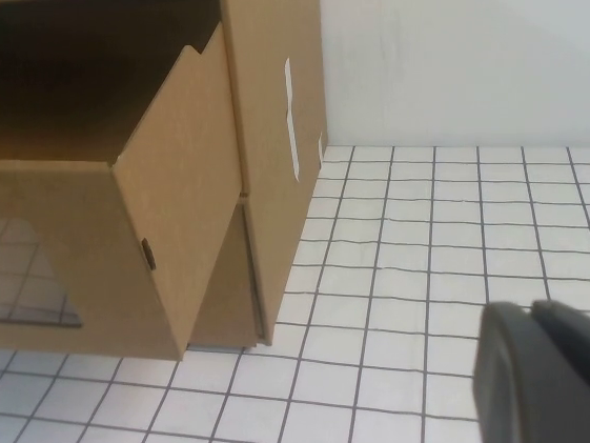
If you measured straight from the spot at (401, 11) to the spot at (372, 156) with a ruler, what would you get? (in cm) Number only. 16.2
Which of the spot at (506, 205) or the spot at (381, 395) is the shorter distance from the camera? spot at (381, 395)
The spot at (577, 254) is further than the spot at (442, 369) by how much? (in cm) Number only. 9.2
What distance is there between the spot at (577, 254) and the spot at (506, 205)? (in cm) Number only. 9.1
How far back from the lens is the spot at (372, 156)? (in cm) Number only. 73.9
